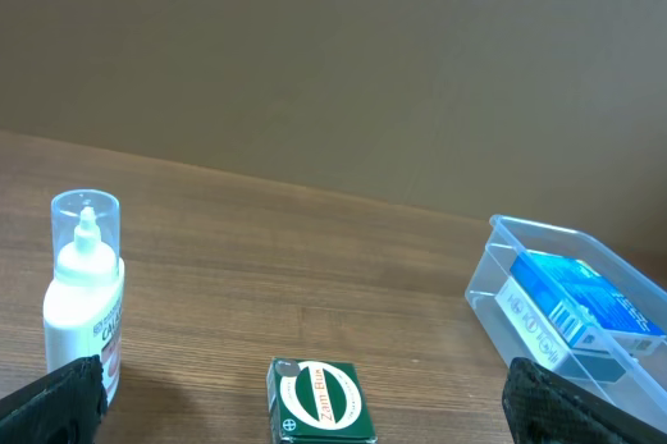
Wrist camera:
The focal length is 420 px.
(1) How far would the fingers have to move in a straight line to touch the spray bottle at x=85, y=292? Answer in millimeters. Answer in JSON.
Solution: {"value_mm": 146}
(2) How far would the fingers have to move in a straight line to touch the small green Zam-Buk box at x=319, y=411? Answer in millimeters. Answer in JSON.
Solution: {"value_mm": 182}
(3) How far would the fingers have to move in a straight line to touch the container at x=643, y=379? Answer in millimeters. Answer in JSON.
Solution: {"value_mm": 286}
